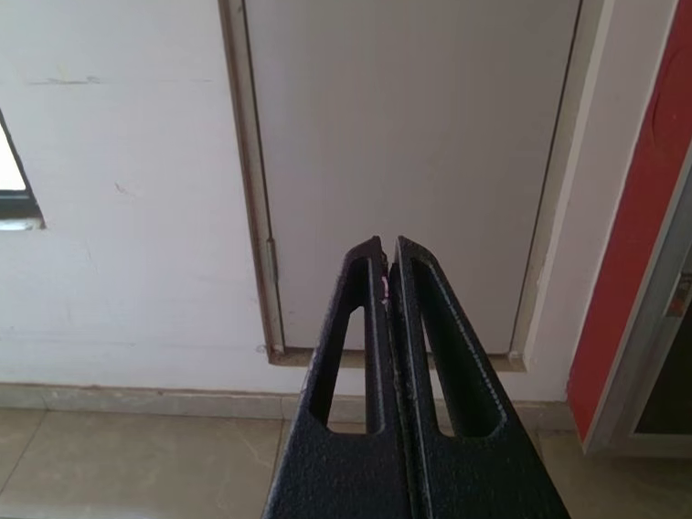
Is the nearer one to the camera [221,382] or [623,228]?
[623,228]

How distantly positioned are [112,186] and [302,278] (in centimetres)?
40.5

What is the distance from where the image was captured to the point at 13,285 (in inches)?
49.56

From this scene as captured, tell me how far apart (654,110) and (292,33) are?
568 millimetres

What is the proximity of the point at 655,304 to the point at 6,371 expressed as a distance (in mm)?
1421

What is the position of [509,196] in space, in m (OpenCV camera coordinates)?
(0.295, -0.113, 1.098)

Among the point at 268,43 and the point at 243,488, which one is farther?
the point at 243,488

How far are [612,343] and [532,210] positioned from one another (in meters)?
0.274

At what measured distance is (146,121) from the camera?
40.03 inches

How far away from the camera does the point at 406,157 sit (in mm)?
1064

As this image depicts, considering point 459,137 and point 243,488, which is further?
point 243,488

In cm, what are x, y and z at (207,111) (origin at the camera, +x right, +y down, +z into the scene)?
(-23.4, -24.7, 100.0)

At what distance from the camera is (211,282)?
1221 millimetres

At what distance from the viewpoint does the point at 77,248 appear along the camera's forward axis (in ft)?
3.900

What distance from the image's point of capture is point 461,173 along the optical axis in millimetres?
1075

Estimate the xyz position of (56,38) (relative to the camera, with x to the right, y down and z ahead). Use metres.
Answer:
(-0.458, -0.348, 0.940)

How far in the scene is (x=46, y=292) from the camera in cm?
126.3

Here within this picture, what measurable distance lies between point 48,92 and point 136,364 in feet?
2.138

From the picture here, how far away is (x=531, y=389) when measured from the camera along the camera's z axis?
134.4 centimetres

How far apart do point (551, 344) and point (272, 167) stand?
684 millimetres

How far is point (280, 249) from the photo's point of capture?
119.7cm
